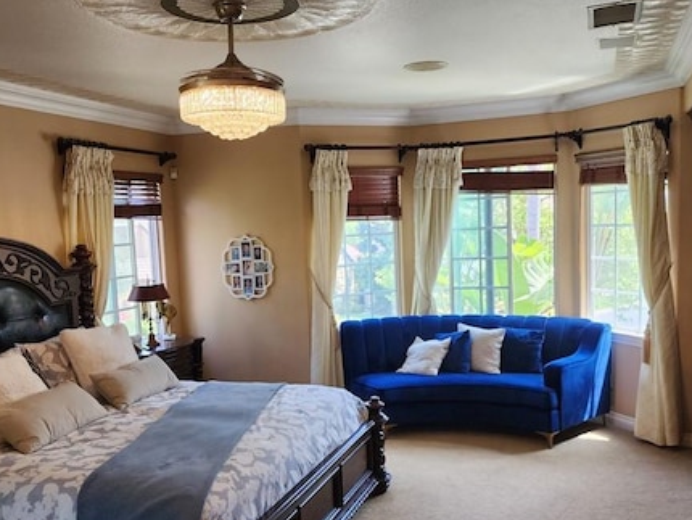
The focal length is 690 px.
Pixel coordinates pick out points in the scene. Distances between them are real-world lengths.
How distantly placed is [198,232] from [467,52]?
303cm

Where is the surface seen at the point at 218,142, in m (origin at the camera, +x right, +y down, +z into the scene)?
(-1.09, -1.00, 5.91)

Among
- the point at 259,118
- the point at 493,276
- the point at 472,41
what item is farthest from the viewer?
the point at 493,276

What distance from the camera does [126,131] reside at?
5517 millimetres

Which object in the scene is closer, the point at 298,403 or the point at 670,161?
the point at 298,403

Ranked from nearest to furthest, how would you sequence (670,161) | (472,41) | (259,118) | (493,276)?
(259,118), (472,41), (670,161), (493,276)

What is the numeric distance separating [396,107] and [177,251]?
7.42ft

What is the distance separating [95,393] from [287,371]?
2098 mm

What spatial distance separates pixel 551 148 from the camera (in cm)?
556

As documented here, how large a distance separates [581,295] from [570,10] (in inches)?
112

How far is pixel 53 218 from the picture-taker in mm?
4737

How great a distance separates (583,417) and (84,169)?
13.0ft

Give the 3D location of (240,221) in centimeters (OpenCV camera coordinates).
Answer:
(-89, -33, 588)

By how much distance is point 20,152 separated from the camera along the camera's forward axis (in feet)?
14.7

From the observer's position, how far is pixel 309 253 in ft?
18.8

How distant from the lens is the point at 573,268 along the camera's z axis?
554cm

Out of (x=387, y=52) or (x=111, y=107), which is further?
(x=111, y=107)

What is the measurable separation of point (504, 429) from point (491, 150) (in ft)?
7.41

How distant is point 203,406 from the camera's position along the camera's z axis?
12.2 feet

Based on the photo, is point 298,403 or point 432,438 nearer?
point 298,403

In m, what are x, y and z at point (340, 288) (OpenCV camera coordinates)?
(-0.05, 0.26, 6.05)

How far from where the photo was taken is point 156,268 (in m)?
5.89

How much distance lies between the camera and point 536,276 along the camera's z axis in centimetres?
578
